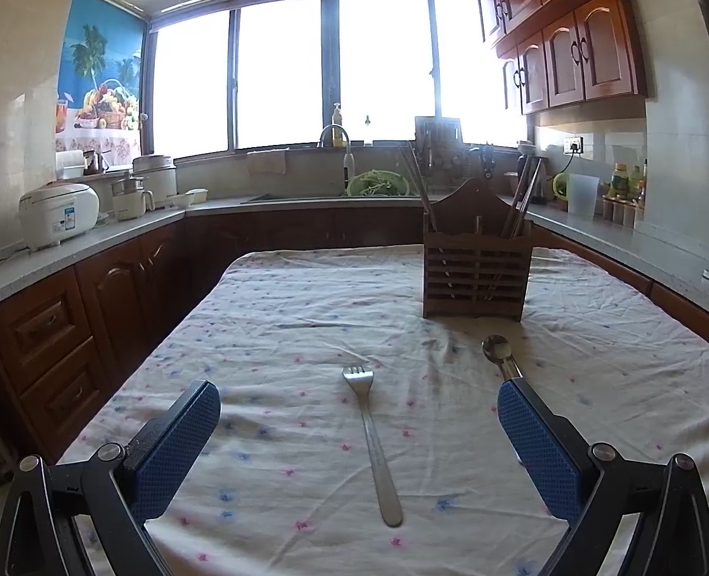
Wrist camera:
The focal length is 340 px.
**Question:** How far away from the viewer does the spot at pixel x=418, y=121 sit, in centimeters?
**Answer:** 165.2

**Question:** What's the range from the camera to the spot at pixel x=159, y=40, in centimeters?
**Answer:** 166.7

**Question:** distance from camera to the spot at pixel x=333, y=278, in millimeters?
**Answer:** 597

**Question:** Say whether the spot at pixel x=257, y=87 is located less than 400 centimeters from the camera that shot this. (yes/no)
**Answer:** Yes

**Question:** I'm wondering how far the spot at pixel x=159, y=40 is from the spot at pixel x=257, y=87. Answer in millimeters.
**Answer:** 959

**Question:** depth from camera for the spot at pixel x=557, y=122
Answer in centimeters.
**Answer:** 152.4

